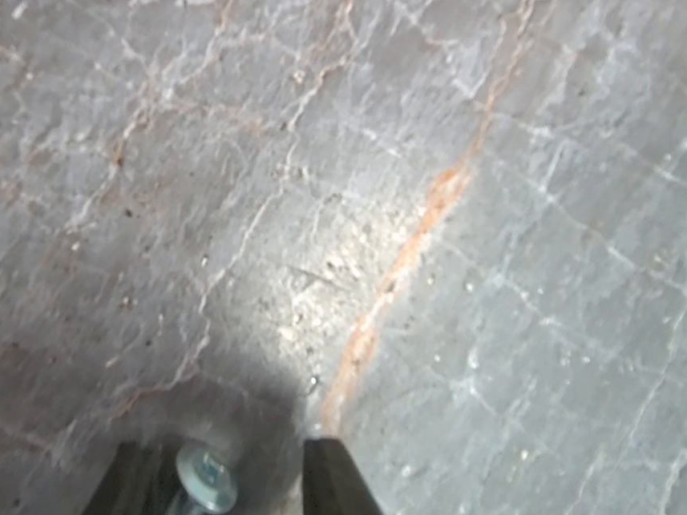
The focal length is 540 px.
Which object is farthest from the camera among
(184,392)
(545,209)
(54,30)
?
(545,209)

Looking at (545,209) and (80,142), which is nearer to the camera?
(80,142)

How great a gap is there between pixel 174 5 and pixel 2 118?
0.03 metres

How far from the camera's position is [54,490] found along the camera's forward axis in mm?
91

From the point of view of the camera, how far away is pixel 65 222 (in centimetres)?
8.2

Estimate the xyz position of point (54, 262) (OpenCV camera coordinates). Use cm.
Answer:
(-4.8, 0.1, 8.3)

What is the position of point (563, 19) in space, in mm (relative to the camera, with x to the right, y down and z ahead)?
(42, -44, 112)

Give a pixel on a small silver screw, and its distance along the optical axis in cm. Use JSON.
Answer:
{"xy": [200, 484], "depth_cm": 9.6}

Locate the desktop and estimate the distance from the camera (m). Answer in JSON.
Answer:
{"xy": [279, 80], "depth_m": 0.092}

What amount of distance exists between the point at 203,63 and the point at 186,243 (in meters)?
0.03

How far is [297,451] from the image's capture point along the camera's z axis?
0.356 ft

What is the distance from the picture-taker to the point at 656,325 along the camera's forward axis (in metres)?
0.14

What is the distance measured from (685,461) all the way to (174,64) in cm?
13.9

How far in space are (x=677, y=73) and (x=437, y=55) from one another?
5.5 cm

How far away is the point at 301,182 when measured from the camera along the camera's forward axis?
0.10m

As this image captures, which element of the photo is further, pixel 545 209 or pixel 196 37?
pixel 545 209

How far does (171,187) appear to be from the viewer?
0.09 meters

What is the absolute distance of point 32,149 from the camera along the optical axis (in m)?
0.08

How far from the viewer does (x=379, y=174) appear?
103mm
